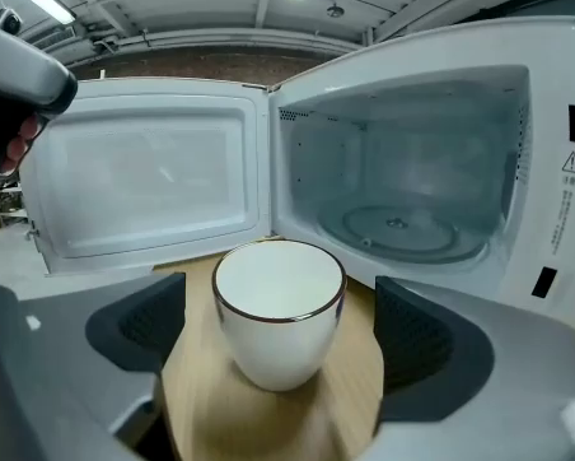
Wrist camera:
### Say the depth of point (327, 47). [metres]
2.089 metres from the camera.

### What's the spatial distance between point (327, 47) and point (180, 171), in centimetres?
That's roughly 334.6 centimetres.

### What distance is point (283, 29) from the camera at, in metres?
Point (283, 29) sits about 1.964 metres away.

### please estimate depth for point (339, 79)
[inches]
Estimated at 6.1 inches.

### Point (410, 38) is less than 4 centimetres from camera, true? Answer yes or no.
No

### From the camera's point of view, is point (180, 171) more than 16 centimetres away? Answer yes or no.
Yes

